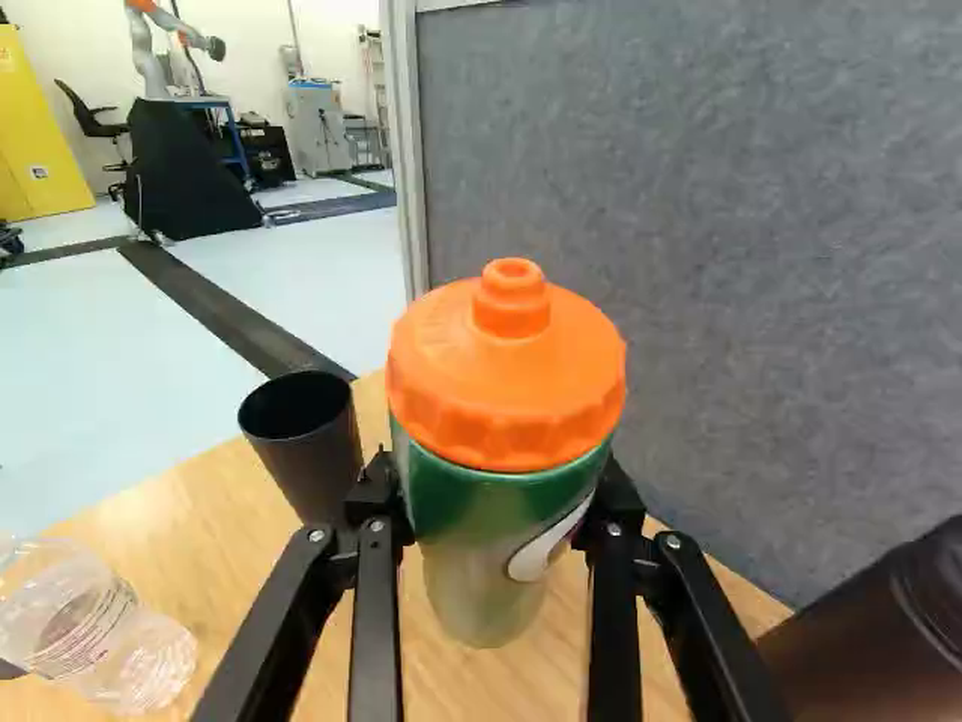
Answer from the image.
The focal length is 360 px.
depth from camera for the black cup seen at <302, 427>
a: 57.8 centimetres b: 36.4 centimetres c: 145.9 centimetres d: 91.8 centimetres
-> b
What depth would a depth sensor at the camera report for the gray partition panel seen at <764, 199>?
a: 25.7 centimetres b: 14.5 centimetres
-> a
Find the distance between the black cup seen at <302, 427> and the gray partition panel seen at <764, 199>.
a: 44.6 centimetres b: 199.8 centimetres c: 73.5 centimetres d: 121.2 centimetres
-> a
